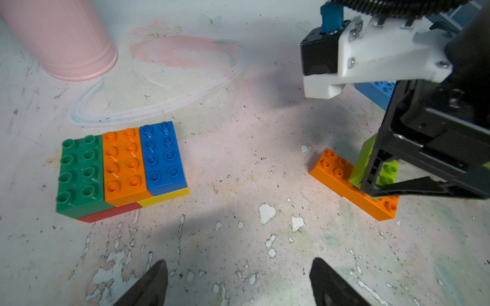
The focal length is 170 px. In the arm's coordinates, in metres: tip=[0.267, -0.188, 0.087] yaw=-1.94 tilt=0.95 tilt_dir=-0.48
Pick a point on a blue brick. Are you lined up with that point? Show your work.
Blue brick: at (164, 170)
Going straight down, the gripper lands at: (226, 259)
Gap right in the picture ≈ -0.062 m
Gap up in the picture ≈ 0.066 m
Picture right, in the arm's axes = (cos(yaw), sin(yaw)) = (cos(-1.94), sin(-1.94)) = (-0.361, -0.933)
Picture up, in the arm's axes = (-sin(yaw), cos(yaw)) = (0.933, -0.361)
Move = gap right · picture right + gap up · picture up = -0.062 · (-0.361, -0.933) + 0.066 · (0.933, -0.361) = (0.084, 0.034) m
New position = tip + move = (0.267, -0.188) + (0.084, 0.034) = (0.351, -0.154) m
Distance to move = √(0.084² + 0.034²) = 0.091 m
Lined up (within 0.02 m)? 0.091 ≥ 0.02, so no
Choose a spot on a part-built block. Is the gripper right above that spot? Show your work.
Part-built block: at (118, 211)
Going straight down, the gripper lands at: (226, 259)
Gap right in the picture ≈ -0.104 m
Gap up in the picture ≈ 0.038 m
Picture right, in the arm's axes = (cos(yaw), sin(yaw)) = (cos(-1.94), sin(-1.94)) = (-0.361, -0.933)
Picture up, in the arm's axes = (-sin(yaw), cos(yaw)) = (0.933, -0.361)
Move = gap right · picture right + gap up · picture up = -0.104 · (-0.361, -0.933) + 0.038 · (0.933, -0.361) = (0.073, 0.083) m
New position = tip + move = (0.267, -0.188) + (0.073, 0.083) = (0.340, -0.105) m
Distance to move = √(0.073² + 0.083²) = 0.111 m
Lined up (within 0.02 m)? 0.111 ≥ 0.02, so no
